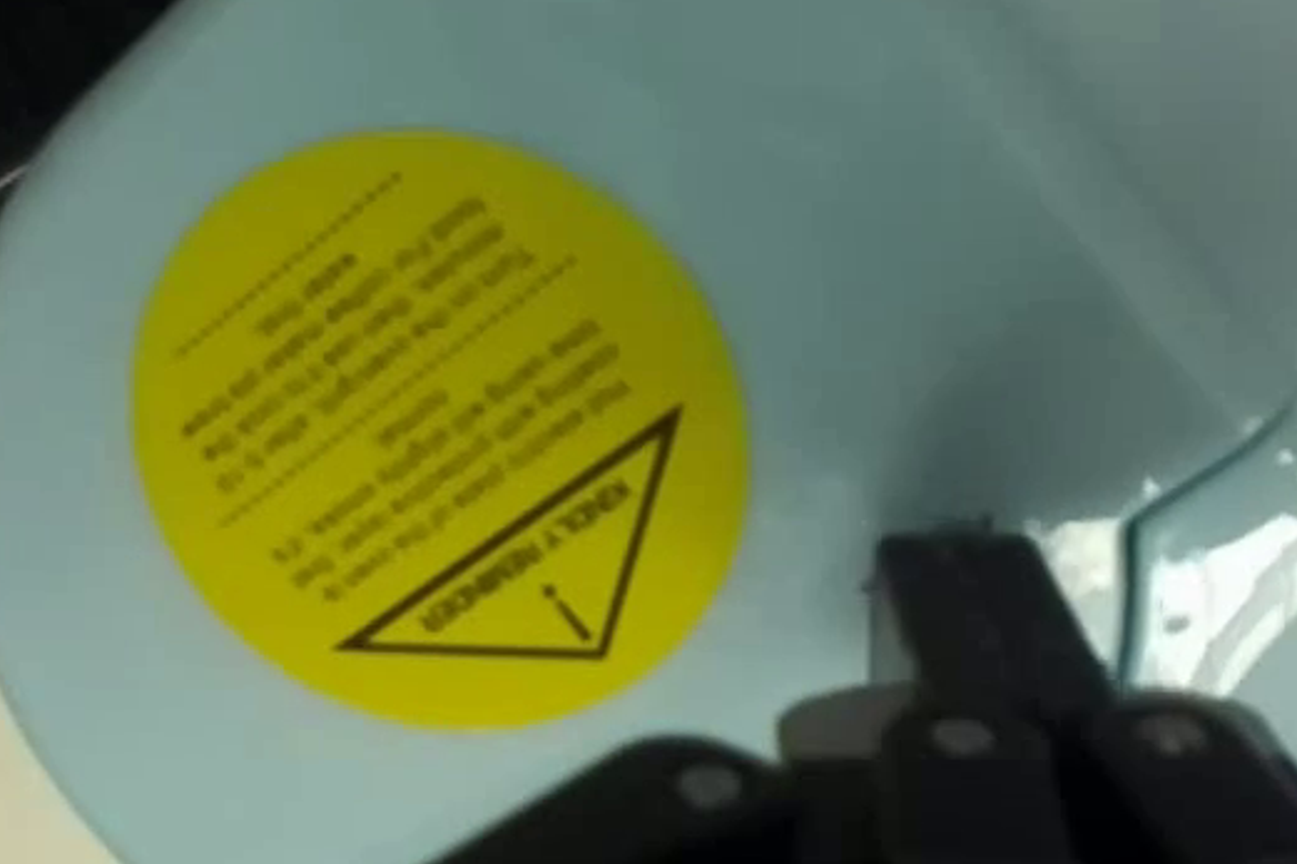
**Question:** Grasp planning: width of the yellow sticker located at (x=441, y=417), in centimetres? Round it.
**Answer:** About 6 centimetres, judging by the image.

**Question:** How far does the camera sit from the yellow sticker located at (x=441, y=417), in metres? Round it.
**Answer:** I'd estimate 0.18 metres.

